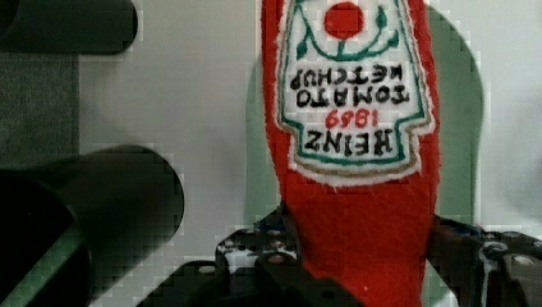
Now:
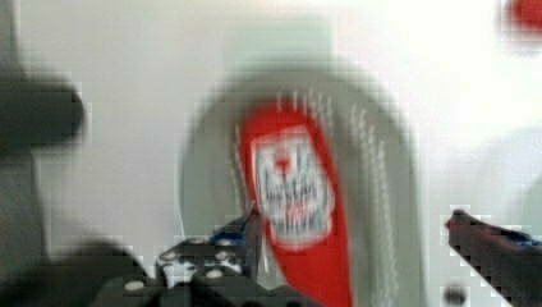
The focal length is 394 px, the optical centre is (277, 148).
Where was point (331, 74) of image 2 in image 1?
hidden
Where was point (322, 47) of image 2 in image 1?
hidden
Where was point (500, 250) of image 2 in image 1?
on the gripper
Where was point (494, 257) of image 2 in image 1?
on the gripper
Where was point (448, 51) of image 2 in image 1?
hidden
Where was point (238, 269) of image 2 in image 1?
on the gripper
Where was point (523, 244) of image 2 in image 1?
on the gripper
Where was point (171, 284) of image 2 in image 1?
on the gripper
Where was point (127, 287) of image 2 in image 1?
on the gripper
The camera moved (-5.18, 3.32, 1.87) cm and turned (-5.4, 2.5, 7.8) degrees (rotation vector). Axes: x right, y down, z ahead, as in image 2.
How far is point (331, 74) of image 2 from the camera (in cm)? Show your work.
In image 1: hidden, so can't triangulate
Estimated depth ~ 32.8 cm
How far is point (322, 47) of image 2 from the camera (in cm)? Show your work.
In image 1: hidden, so can't triangulate
Estimated depth ~ 32.7 cm
